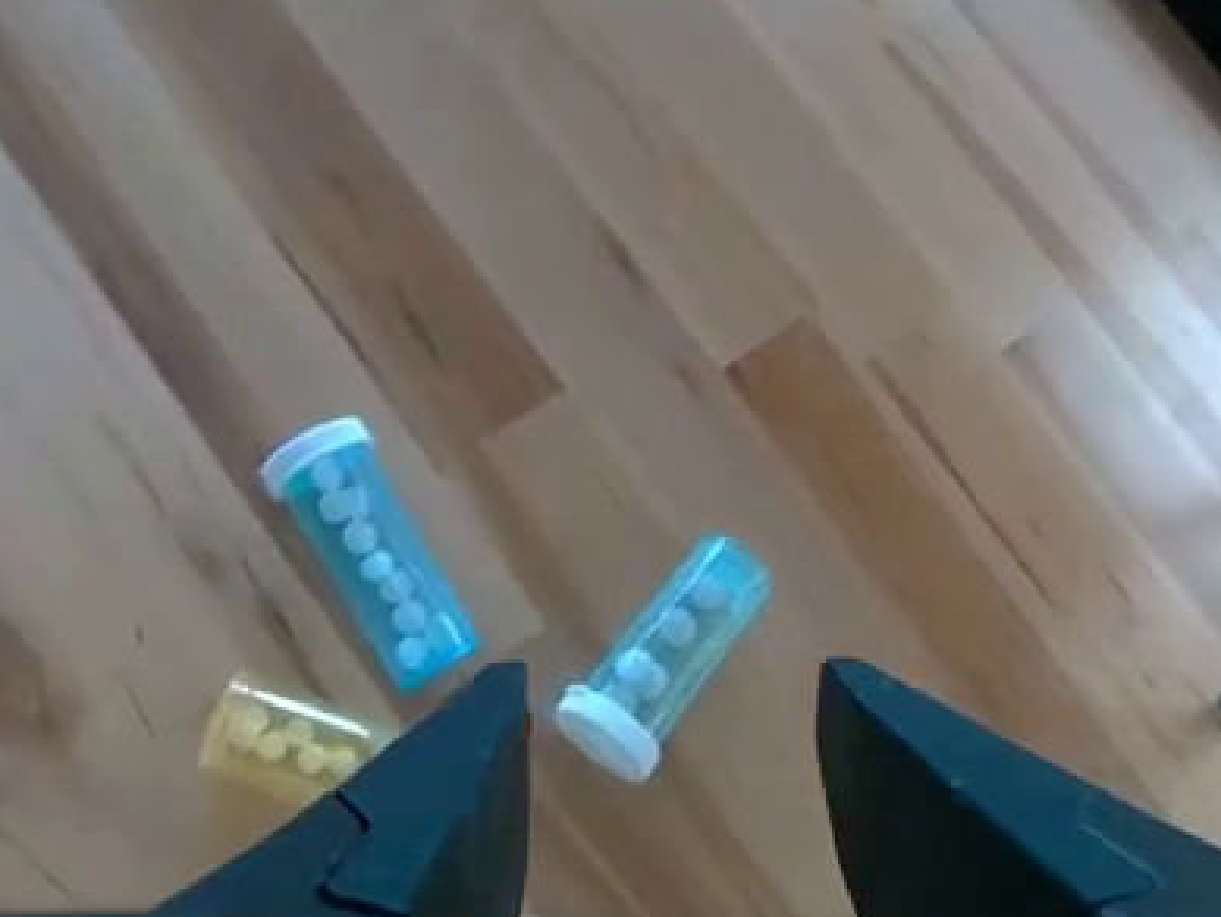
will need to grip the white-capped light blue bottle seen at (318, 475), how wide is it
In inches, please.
0.9in.
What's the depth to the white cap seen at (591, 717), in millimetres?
234mm.
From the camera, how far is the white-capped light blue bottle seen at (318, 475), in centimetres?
24.1cm.
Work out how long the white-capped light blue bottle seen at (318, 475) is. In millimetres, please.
64mm.
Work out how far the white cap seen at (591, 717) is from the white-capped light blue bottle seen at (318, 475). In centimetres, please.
8.6cm.
